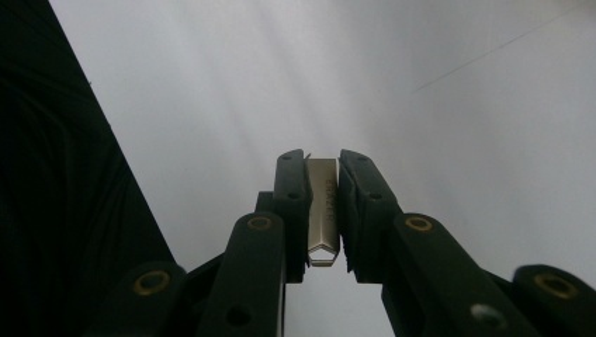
### Find which of point (347, 142) and the bar at (324, 211) lies farther from the camera.
Point (347, 142)

### is point (142, 75) further away than 100 millimeters from cam
Yes

### Depth check: which is nearer the camera, point (496, 166) or point (353, 264)?
Point (353, 264)

### Tell me if point (262, 75) is farther away than point (37, 312).
No

### How far off is the bar at (324, 211) from point (353, 264)?
About 17 millimeters

### What distance is point (236, 65) from the camera at?
About 221 millimeters

